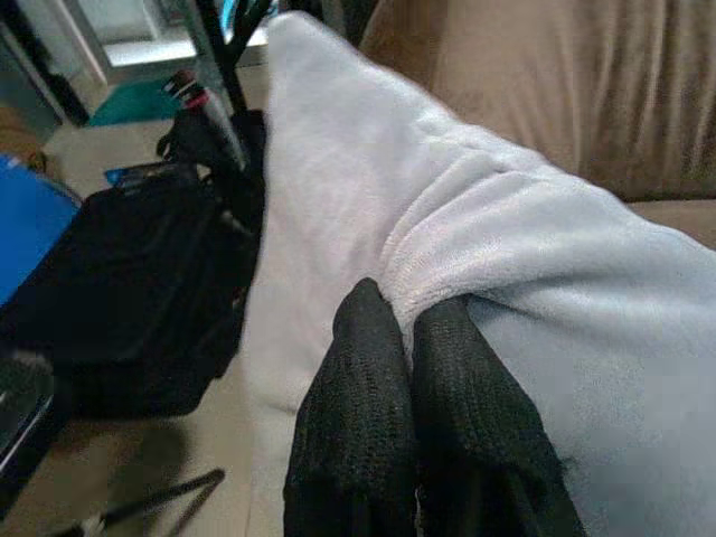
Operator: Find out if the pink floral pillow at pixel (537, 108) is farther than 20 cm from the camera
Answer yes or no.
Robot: I don't see the pink floral pillow anywhere in the frame.
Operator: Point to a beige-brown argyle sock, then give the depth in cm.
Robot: I can't tell, because I don't see any beige-brown argyle sock.
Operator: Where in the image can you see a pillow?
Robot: (537, 280)
